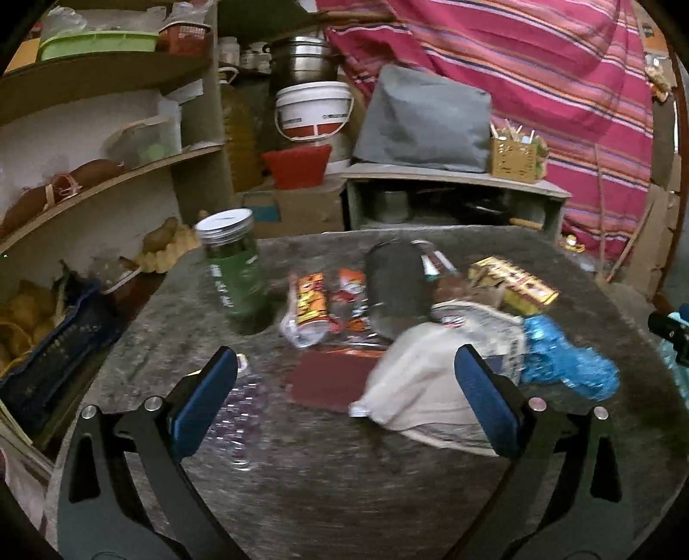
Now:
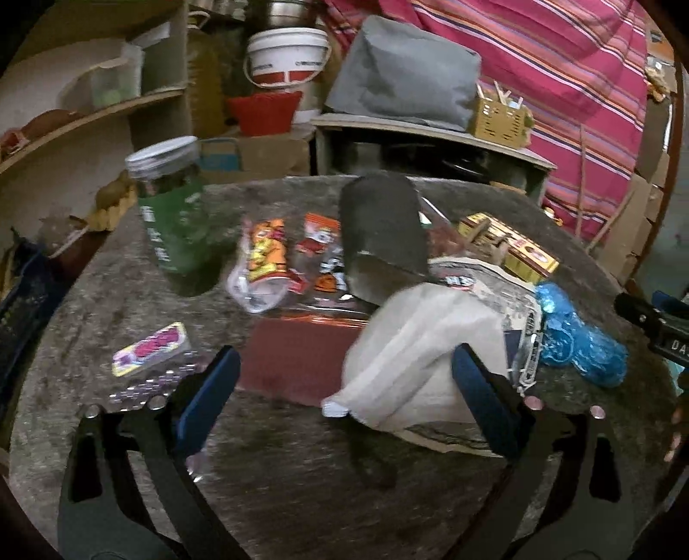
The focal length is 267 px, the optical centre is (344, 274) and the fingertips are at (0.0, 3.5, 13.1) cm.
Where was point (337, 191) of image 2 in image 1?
[365, 246]
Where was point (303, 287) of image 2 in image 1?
[339, 328]
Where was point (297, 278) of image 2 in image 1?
[335, 321]
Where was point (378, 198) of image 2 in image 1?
[390, 263]
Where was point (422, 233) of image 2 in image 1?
[428, 284]
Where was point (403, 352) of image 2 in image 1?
[404, 371]
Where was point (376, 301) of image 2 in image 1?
[392, 337]
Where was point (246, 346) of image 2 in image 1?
[295, 371]
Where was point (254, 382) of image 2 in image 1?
[300, 396]
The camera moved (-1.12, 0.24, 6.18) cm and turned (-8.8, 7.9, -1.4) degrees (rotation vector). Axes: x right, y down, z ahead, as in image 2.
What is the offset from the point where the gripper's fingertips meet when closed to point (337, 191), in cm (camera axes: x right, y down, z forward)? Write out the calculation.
Same point in image 1: (365, 246)
Lens distortion: too large to triangulate
Depth by eye ≈ 34.8 cm
Right of the camera ≈ -1.0 cm
Down from the camera ≈ -11.1 cm
From the fingertips = (right, down, depth) − fingertips = (-1.0, -11.1, 34.8) − (0.0, 3.5, 13.1) = (-1.0, -14.6, 21.7) cm
Between the fingers? no
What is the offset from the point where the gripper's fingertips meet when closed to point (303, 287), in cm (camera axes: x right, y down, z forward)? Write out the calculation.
Same point in image 1: (339, 328)
Lens distortion: small
Without the rotation = (339, 328) rotated by (8.8, -7.9, 1.4) degrees = (301, 286)
Disparity in x = 301 − 303 = -2 px, too small to triangulate
Depth by eye ≈ 19.3 cm
Right of the camera = (x − centre x) × depth ÷ focal length = (303 − 344) × 19.3 ÷ 267 = -3.0 cm
Down from the camera = (y − centre y) × depth ÷ focal length = (287 − 274) × 19.3 ÷ 267 = 0.9 cm
From the fingertips = (right, down, depth) − fingertips = (-3.0, 0.9, 19.3) − (0.0, 3.5, 13.1) = (-3.0, -2.6, 6.2) cm
Between the fingers? no
